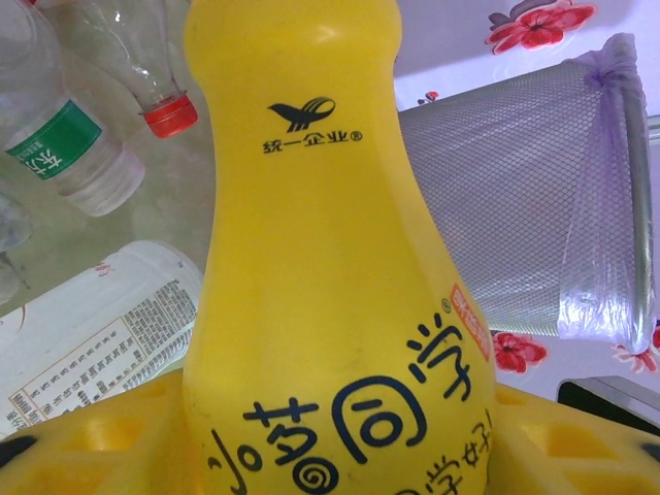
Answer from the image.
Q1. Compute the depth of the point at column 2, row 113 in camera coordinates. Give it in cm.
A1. 16 cm

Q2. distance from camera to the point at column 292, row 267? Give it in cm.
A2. 6 cm

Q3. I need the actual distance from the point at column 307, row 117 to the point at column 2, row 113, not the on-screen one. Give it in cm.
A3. 16 cm

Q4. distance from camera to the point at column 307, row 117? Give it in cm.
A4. 7 cm

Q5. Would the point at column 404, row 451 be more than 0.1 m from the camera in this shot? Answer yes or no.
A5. no

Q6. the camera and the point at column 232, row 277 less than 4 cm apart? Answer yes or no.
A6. no

